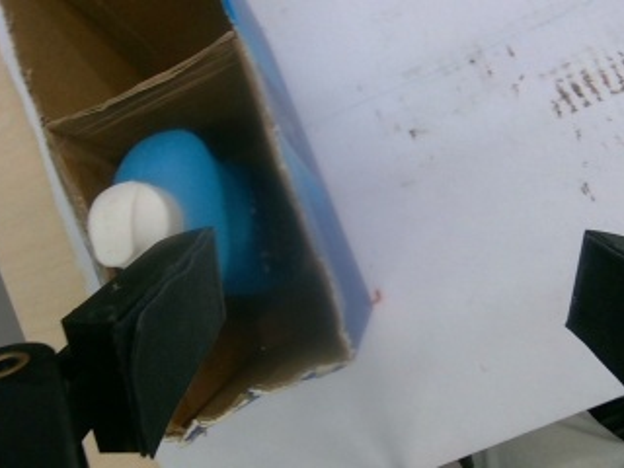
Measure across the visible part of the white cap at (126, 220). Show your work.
Physical span ≈ 3.1 cm
Opposite edges: (93, 241), (169, 195)
Span in pixels = √((169 - 93)² + (241 - 195)²) = 89 px
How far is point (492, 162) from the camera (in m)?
0.338
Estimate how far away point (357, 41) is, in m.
0.348
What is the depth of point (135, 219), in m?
0.151
